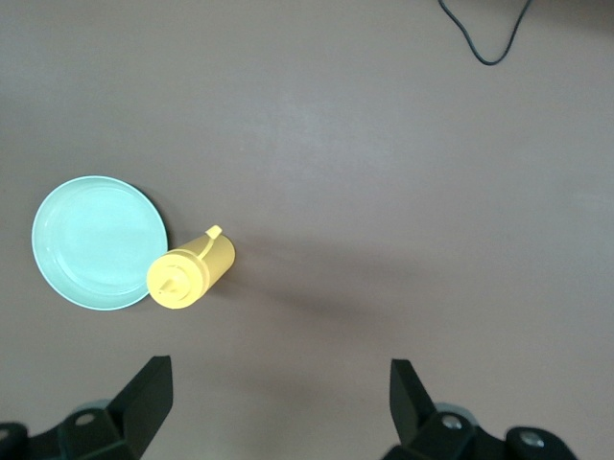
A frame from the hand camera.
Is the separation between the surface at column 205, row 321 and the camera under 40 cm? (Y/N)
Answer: N.
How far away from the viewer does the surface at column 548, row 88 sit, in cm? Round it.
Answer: Around 52 cm.
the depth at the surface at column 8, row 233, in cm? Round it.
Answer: Around 56 cm.
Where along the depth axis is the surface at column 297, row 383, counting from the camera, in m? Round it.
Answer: Around 0.59 m.
